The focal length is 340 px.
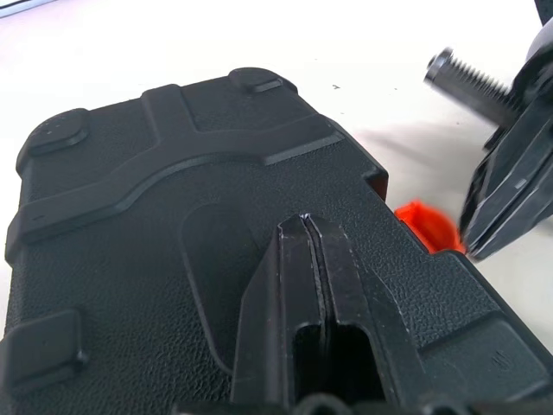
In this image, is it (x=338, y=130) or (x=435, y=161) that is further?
(x=435, y=161)

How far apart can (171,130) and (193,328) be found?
0.083 meters

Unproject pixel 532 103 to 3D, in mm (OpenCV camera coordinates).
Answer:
(94, -39, 124)

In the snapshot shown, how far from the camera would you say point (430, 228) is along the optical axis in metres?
0.135

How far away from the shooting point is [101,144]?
13.7cm

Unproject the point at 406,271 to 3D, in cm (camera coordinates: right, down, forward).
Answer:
(3.5, 1.7, 9.2)

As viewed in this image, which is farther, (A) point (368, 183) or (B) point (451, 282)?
(A) point (368, 183)

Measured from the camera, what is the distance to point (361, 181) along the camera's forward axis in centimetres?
11.5

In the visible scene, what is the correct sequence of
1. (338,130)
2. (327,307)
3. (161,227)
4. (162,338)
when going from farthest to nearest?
(338,130) → (161,227) → (162,338) → (327,307)

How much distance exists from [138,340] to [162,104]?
0.105 metres

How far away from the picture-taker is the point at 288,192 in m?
0.114

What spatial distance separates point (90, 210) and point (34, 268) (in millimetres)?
22

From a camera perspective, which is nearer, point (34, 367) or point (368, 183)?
point (34, 367)

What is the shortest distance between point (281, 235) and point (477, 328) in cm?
5.2

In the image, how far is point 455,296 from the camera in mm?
87

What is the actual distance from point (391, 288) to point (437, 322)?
1.3cm

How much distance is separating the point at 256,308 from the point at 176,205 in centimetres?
5.7

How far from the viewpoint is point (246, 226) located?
0.342ft

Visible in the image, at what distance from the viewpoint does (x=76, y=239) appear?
0.341ft

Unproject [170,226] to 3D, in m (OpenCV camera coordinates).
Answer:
(-0.033, 0.006, 0.105)

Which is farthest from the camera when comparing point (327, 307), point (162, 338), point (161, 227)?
point (161, 227)

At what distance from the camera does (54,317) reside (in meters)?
0.085

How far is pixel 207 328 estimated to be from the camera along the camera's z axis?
0.082m
